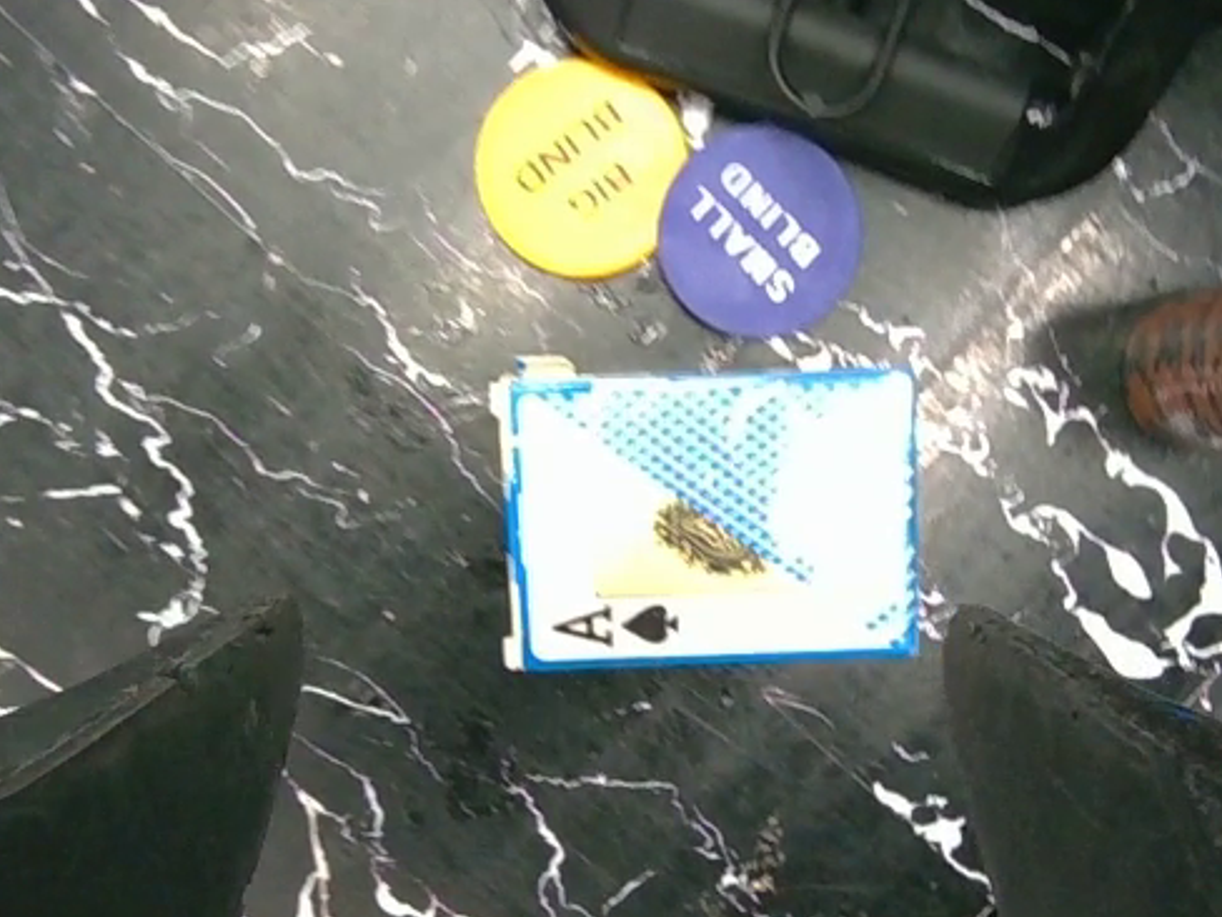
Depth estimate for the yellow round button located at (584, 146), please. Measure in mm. Estimated at 248 mm.
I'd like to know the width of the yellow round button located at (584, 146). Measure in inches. Looks like 1.8 in.
